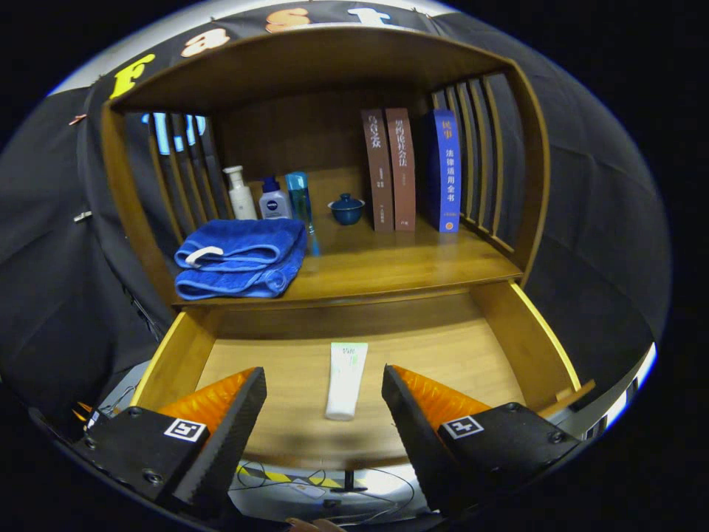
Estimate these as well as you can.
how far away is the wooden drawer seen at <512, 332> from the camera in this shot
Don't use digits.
twenty-nine centimetres
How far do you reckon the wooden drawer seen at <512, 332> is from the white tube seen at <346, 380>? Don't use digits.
twenty-five centimetres
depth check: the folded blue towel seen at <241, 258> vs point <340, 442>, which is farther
the folded blue towel seen at <241, 258>
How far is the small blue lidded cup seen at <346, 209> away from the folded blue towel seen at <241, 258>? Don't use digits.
twenty-four centimetres
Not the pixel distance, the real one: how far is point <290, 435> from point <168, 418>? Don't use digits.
twenty-five centimetres
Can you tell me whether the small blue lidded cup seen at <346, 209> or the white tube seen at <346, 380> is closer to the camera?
the white tube
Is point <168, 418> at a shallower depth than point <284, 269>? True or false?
true
